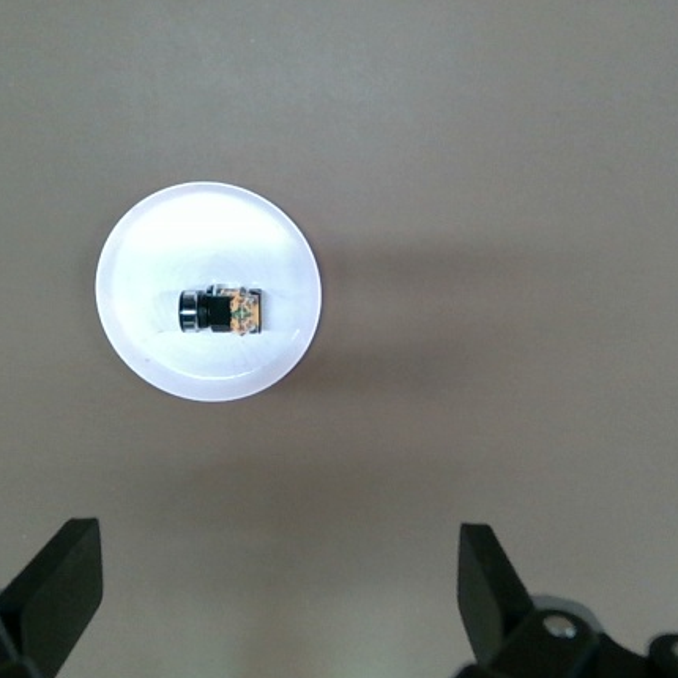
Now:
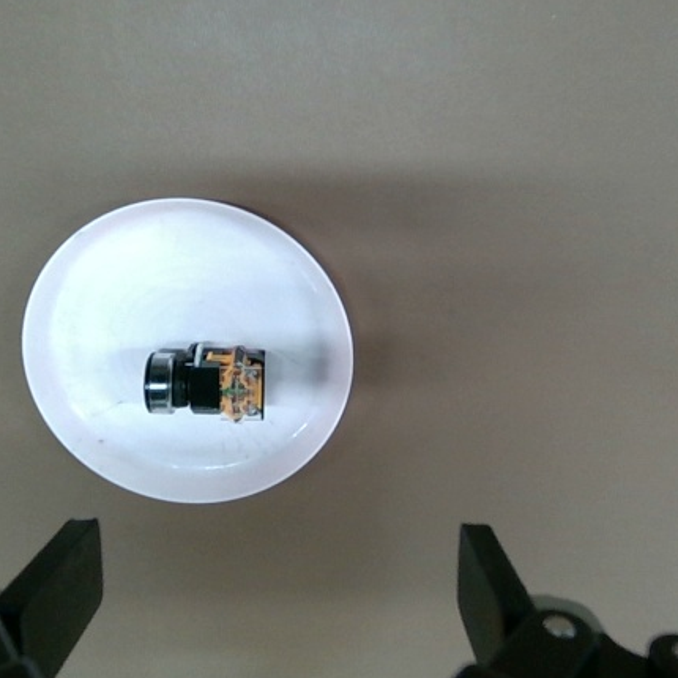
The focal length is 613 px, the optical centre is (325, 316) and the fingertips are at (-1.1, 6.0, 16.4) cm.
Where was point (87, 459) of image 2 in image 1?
[139, 371]
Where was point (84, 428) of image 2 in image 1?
[136, 350]
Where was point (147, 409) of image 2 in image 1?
[181, 329]
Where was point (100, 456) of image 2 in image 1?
[147, 370]
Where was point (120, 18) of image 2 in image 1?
[159, 68]
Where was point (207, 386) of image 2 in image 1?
[222, 310]
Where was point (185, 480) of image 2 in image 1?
[207, 386]
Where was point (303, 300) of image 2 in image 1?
[287, 253]
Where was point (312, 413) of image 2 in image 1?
[295, 334]
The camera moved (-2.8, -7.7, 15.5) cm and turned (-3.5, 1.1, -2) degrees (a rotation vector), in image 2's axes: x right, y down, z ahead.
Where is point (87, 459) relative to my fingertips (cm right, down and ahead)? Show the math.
In image 1: (139, 371)
Lens distortion: small
With the camera's turn undone = (139, 371) rotated by (3.5, -1.1, 2) degrees = (126, 327)
Shift in y = 327 - 459 = -132 px
Pixels from centre = 327 - 316 = 11 px
Depth = (focal length · move down - pixels from centre · move ahead) / shift = (613 · (-7.7) - 11 · 15.5) / (-132) = (-4720.1 - 170.5) / (-132) = -4890.6 / (-132) = 37.1 cm
Right of the camera ≈ -14.5 cm
Down from the camera ≈ 8.7 cm
From the fingertips = (right, down, depth) - fingertips = (-14.5, 8.7, 37.1) - (-1.1, 6.0, 16.4) = (-13.4, 2.7, 20.7) cm
Would closing now pinch that exact spot? no
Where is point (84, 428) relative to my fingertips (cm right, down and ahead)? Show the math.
In image 1: (136, 350)
Lens distortion: small
With the camera's turn undone = (136, 350) rotated by (3.5, -1.1, 2) degrees = (123, 306)
Shift in y = 306 - 428 = -122 px
Pixels from centre = 306 - 316 = -10 px
Depth = (focal length · move down - pixels from centre · move ahead) / shift = (613 · (-7.7) - (-10) · 15.5) / (-122) = (-4720.1 - (-155)) / (-122) = -4565.1 / (-122) = 37.4 cm
Right of the camera = (x - centre x) · depth / focal length = (84 - 325) · 37.4 / 613 = -14.7 cm
Down from the camera = (y - centre y) · depth / focal length = (428 - 316) · 37.4 / 613 = 6.8 cm
From the fingertips = (right, down, depth) - fingertips = (-14.7, 6.8, 37.4) - (-1.1, 6.0, 16.4) = (-13.6, 0.8, 21.0) cm
Would closing now pinch that exact spot? no
